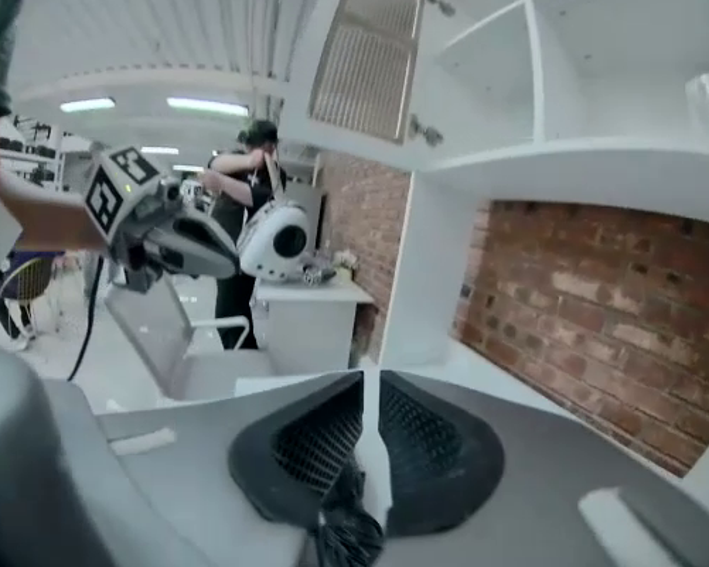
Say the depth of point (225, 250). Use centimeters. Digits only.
24.1
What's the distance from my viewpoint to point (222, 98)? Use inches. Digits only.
91.3
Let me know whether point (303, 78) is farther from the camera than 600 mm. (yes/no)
No
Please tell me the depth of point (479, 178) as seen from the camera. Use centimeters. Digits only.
37.2
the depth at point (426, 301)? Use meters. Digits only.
0.575
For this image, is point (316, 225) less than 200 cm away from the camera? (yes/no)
No
